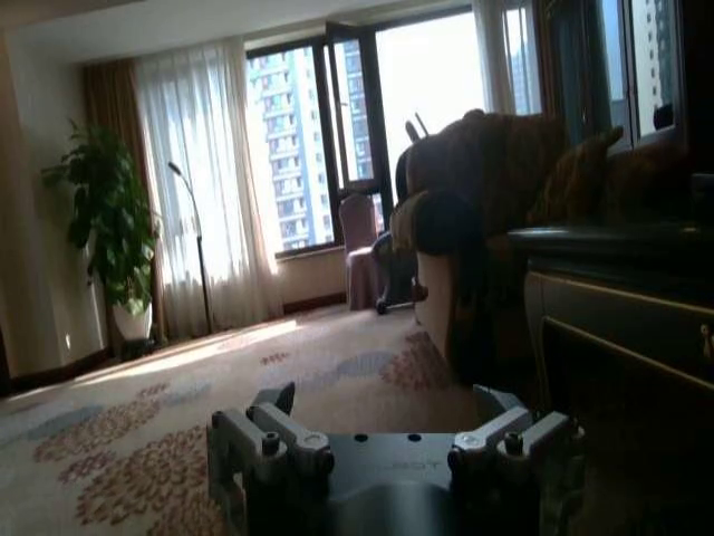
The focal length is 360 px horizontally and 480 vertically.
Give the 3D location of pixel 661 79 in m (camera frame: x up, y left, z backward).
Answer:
(1.047, -2.156, -2.590)

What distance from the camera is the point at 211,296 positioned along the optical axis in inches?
159.01

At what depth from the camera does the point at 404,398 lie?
1.594 metres

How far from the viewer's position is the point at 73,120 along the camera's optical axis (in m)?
3.552

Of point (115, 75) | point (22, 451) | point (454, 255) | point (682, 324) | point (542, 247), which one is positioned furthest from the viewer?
point (115, 75)

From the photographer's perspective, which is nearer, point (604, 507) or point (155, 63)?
point (604, 507)

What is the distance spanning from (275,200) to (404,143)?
1583 mm

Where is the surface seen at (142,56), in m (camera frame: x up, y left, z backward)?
(1.763, 2.357, -3.885)

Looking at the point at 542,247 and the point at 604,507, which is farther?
the point at 542,247

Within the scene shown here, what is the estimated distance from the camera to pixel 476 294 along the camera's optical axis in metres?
1.536

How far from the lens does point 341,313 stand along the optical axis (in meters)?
3.573

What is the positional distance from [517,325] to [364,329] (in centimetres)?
141.7

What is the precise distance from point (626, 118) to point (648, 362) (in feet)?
9.571

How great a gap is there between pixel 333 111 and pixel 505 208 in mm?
2662

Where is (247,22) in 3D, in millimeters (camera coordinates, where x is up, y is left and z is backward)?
(1914, 1153, -3664)

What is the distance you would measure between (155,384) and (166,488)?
140.6 centimetres

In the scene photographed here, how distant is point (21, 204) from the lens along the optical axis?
3014mm

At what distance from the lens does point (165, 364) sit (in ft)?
9.750

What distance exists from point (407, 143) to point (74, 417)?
11.564 feet

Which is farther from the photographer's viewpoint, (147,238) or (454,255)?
(147,238)

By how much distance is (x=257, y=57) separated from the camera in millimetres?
4182

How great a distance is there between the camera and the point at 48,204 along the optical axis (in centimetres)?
316.5

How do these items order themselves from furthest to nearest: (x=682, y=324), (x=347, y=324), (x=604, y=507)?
(x=347, y=324), (x=604, y=507), (x=682, y=324)
